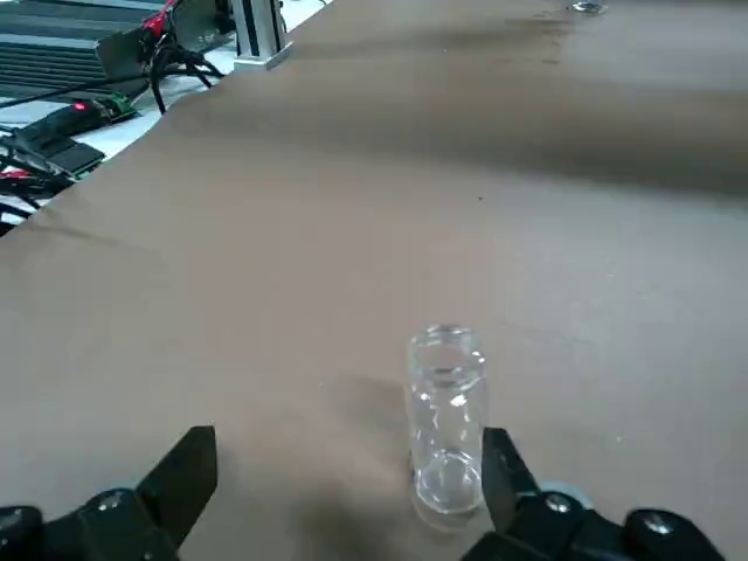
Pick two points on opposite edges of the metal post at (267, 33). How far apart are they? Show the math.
True size ≈ 5.4 cm
Edges: (237, 35), (285, 33)
Size in the image = √((285 − 237)² + (35 − 33)²) = 48 px
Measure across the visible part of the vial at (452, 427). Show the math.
True size ≈ 3.2 cm
Edges: (409, 430), (484, 426)
Size in the image = √((484 − 409)² + (430 − 426)²) = 75 px
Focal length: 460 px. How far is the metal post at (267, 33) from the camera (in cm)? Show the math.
Depth = focal length × true size ÷ size in the image = 460 × 5.4 ÷ 48 = 51.8 cm
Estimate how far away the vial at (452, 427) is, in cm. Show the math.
Depth = focal length × true size ÷ size in the image = 460 × 3.2 ÷ 75 = 19.6 cm
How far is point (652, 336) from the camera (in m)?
0.229
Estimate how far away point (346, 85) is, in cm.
47.3
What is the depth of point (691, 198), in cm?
31.7
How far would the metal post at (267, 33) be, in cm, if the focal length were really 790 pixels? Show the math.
Depth = focal length × true size ÷ size in the image = 790 × 5.4 ÷ 48 = 88.9 cm
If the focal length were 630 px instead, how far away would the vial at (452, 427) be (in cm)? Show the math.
Depth = focal length × true size ÷ size in the image = 630 × 3.2 ÷ 75 = 26.9 cm
